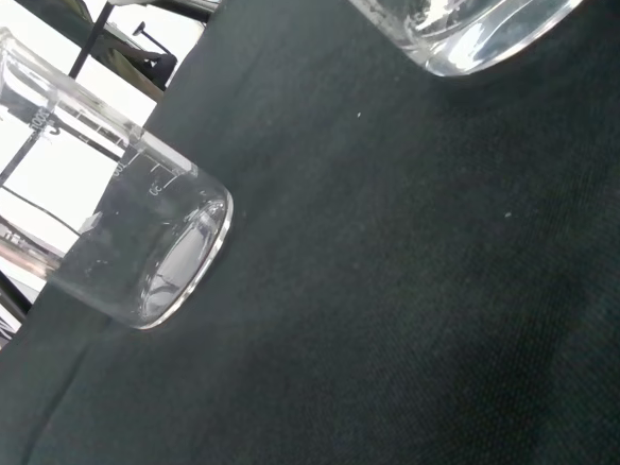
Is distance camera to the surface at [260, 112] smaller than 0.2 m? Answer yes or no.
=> No
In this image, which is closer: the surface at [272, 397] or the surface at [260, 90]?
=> The surface at [272, 397]
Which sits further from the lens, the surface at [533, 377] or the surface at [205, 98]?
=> The surface at [205, 98]
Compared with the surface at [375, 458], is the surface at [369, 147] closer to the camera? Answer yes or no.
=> No
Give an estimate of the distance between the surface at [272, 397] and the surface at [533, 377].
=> 0.067 m
